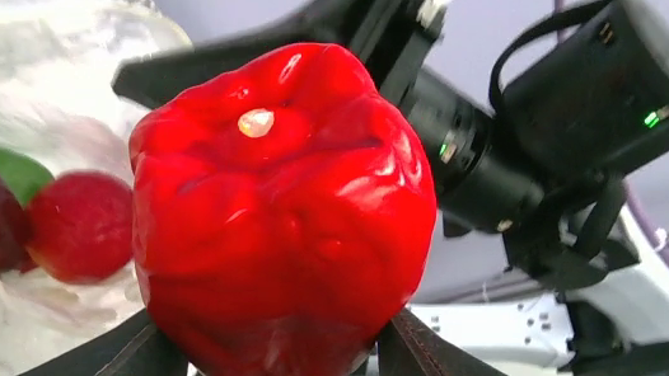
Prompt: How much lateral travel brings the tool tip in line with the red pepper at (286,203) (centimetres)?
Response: 0.3 centimetres to the right, roughly.

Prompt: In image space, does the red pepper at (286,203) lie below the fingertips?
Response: No.

